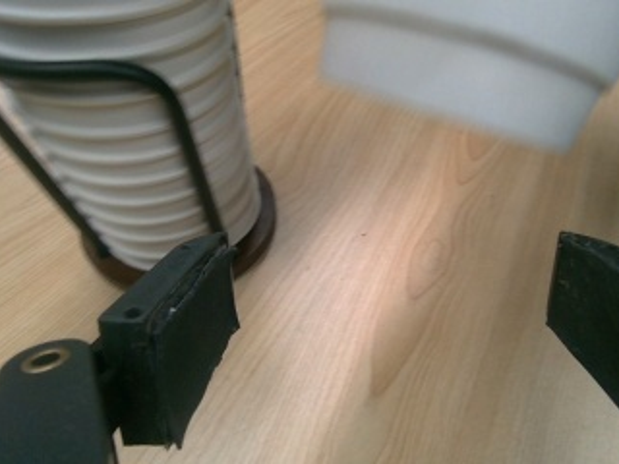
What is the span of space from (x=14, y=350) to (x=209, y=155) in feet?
0.45

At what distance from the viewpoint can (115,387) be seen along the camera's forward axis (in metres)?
0.07

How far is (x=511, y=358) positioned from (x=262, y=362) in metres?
0.12

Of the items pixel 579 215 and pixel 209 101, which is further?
pixel 579 215

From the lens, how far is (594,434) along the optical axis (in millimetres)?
179

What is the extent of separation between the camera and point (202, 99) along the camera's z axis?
161mm

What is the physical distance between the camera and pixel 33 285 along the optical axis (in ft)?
0.76

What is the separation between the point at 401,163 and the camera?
0.29 m

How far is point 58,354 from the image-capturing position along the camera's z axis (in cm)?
6.6

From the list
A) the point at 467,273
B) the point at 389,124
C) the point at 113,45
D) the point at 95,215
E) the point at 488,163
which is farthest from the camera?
the point at 389,124

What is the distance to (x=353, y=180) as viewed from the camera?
27.9 cm

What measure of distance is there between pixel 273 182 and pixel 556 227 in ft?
0.60

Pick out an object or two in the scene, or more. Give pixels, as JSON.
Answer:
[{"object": "black wire holder", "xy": [41, 171]}]

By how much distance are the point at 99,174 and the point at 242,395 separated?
11.2 centimetres

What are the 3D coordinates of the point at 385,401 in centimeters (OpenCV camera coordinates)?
(3.6, 7.8, 19.1)

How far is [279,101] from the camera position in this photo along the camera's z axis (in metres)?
0.33

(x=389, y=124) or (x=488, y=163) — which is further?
(x=389, y=124)

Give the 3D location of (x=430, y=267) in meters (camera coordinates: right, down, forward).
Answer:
(0.070, 0.021, 0.236)
